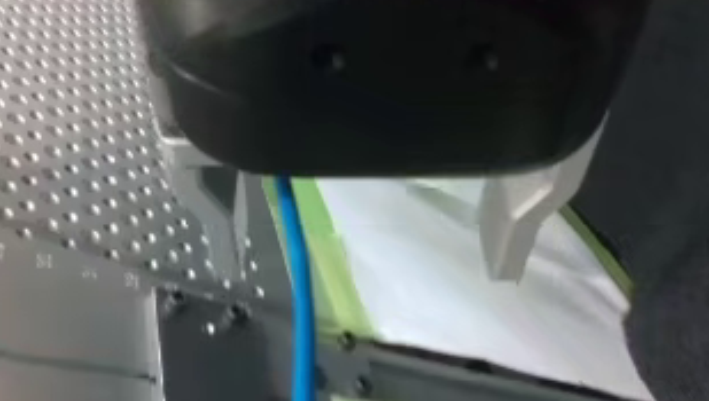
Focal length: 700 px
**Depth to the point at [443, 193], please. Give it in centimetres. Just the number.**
63.8

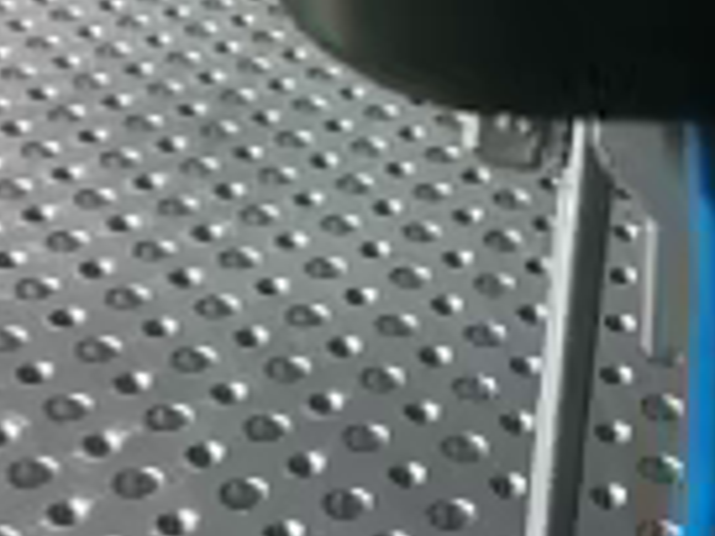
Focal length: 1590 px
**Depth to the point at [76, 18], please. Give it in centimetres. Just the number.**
49.0

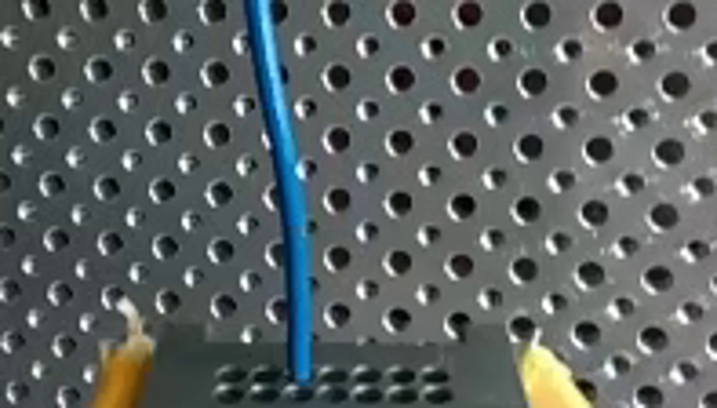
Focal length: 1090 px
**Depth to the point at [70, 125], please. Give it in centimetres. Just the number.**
36.4

